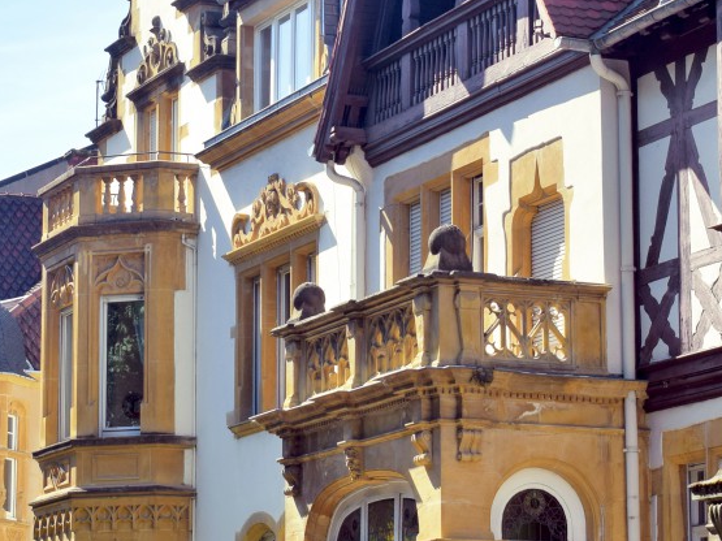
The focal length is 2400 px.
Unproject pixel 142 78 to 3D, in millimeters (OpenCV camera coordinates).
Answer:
(-3286, -2885, 36087)

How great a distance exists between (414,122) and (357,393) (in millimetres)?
4317

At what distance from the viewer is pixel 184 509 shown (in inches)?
1287

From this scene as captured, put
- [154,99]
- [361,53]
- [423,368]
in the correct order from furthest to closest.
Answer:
[154,99], [361,53], [423,368]

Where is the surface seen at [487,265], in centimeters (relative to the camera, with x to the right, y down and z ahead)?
(138, -5, 2639)

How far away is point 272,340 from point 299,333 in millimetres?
5152

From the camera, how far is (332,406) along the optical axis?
82.8 ft

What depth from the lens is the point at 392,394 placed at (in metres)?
23.9

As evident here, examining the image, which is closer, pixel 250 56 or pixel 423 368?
pixel 423 368

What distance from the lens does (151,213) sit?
110 ft

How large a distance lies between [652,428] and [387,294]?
296 cm

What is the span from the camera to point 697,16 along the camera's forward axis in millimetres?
22767

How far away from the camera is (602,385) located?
23.8 metres

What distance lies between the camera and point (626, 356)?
24.2 m

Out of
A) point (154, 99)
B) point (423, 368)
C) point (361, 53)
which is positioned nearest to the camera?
point (423, 368)

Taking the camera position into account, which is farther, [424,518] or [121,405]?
[121,405]

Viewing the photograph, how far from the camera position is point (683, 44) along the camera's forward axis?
23425 mm

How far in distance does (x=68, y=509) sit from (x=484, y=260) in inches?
355

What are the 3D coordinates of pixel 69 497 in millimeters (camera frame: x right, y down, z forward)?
(-3995, 3112, 32978)

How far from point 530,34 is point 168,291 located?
31.8ft

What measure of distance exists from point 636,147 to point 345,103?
545 cm

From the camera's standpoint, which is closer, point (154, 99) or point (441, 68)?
point (441, 68)

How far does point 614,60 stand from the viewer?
79.6ft
